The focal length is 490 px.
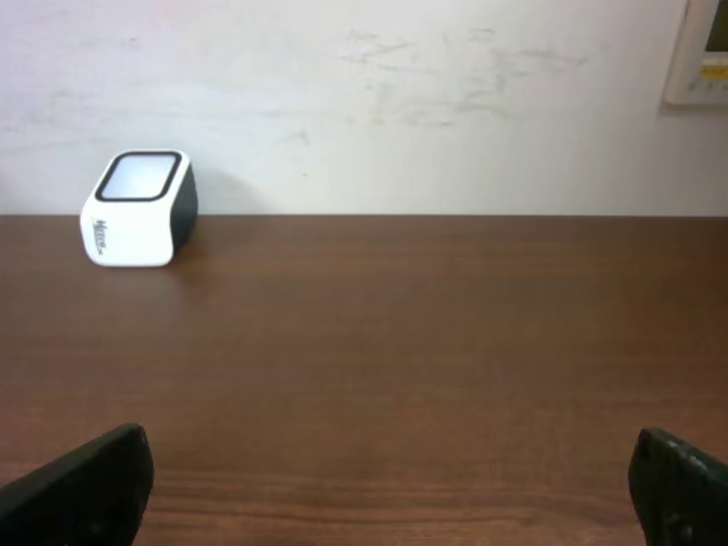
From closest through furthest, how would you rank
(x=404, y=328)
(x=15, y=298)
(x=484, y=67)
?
(x=404, y=328)
(x=15, y=298)
(x=484, y=67)

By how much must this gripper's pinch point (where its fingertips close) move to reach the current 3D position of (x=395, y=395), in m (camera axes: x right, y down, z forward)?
(0.018, 0.051, 0.252)

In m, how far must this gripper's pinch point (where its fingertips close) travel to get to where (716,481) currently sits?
0.05

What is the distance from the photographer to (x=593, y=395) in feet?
1.12

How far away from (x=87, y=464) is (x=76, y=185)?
25.68 inches

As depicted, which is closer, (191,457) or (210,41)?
(191,457)

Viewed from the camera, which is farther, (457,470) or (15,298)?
(15,298)

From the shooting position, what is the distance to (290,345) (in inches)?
15.80

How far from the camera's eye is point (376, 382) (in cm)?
35.8

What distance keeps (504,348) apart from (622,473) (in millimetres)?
129

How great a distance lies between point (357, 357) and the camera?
385 millimetres

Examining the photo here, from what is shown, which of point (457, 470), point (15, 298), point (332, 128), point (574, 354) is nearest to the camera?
point (457, 470)

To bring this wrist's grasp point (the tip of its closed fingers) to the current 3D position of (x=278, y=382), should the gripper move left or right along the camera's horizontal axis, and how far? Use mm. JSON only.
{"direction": "left", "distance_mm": 66}

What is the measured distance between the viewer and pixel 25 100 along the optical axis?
22.95 inches

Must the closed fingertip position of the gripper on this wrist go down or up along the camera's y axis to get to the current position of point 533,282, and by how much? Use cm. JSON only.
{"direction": "up", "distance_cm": 2.5}

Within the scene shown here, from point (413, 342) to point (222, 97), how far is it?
37.1 cm

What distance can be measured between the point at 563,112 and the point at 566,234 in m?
0.14

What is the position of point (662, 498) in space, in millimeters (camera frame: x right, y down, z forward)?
(52, 39, 82)

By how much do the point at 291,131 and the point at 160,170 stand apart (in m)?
0.15

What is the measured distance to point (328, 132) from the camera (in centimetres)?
58.6

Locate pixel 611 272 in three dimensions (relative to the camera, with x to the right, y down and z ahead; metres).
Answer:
(0.256, -0.001, 0.494)

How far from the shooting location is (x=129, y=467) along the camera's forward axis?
0.296ft

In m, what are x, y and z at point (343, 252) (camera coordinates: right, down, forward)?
(-0.022, -0.022, 0.542)

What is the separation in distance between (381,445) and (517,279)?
0.25m

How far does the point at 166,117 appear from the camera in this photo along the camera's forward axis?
58.6cm

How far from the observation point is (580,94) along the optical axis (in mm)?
551

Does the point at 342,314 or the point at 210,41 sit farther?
the point at 210,41
